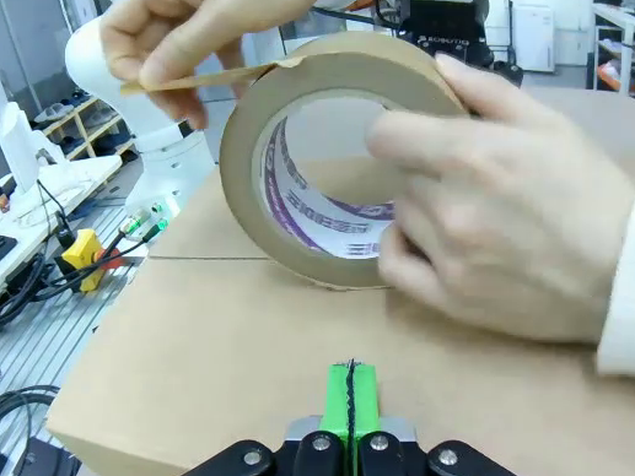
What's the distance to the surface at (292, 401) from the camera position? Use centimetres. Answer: It's 16.4 centimetres away.
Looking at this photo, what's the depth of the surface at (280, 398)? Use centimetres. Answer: Somewhere near 16.6 centimetres.
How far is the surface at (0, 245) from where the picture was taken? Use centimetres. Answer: About 73.2 centimetres.
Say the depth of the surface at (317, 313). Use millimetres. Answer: 202 millimetres from the camera.
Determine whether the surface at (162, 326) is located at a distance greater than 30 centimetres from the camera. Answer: no
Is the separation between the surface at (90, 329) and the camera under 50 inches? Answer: yes
